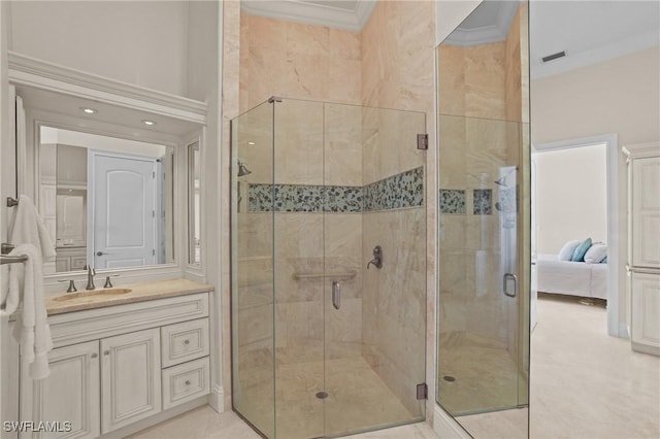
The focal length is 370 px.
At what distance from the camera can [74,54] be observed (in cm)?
252

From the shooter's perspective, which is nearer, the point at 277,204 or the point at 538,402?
the point at 538,402

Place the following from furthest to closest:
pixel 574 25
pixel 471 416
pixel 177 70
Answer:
pixel 177 70 > pixel 471 416 > pixel 574 25

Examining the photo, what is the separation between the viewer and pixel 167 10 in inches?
115

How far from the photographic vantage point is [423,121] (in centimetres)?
225

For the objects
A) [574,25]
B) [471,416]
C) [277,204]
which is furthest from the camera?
[277,204]

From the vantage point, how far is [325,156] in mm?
2578

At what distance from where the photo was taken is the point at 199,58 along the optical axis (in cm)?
278

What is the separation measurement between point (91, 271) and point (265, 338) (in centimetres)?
130

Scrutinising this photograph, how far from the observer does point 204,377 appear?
2.46 metres

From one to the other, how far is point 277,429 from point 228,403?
51 centimetres

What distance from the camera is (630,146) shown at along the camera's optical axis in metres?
1.08

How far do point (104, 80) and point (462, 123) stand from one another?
2063mm

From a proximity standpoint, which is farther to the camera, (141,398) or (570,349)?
(141,398)

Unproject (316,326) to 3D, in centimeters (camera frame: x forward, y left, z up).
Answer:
(248, 9, -72)

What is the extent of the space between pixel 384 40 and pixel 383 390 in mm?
2612

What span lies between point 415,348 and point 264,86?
249cm

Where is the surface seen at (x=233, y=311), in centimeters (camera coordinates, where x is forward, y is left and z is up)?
(250, 66, -63)

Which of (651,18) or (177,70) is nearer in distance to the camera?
(651,18)

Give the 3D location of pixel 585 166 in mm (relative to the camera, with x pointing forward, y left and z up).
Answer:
(1191, -832, 173)

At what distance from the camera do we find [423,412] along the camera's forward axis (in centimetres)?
225

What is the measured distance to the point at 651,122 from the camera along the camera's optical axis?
103 cm

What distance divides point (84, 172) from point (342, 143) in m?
1.81
